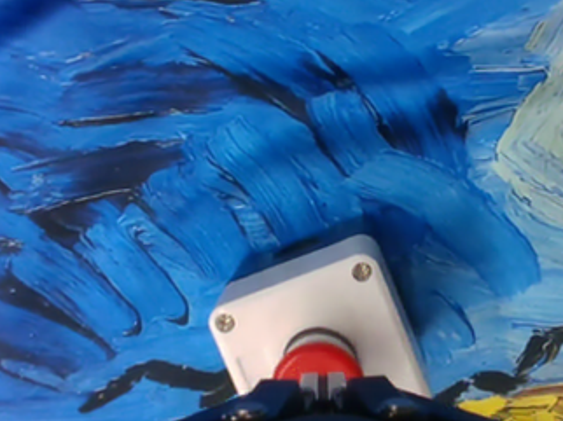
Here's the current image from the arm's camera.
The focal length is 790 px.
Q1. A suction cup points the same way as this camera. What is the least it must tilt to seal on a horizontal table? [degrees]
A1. 14

